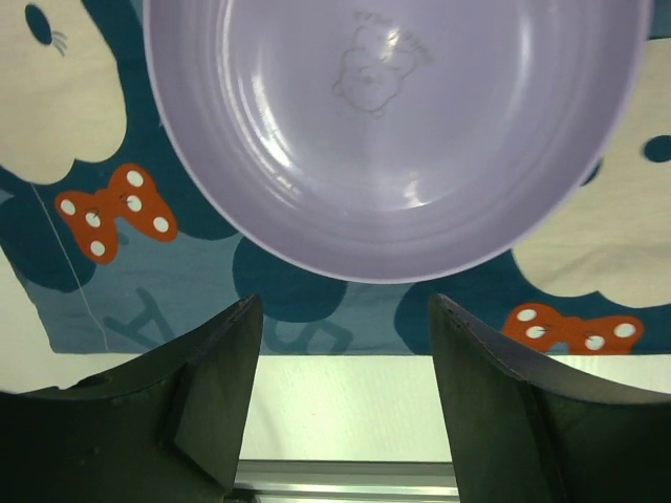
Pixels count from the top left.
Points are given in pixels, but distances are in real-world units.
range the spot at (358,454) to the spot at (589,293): 20.8 centimetres
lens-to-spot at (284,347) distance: 27.8 centimetres
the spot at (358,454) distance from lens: 32.1 centimetres
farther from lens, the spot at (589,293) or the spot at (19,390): the spot at (19,390)
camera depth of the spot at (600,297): 22.2 centimetres
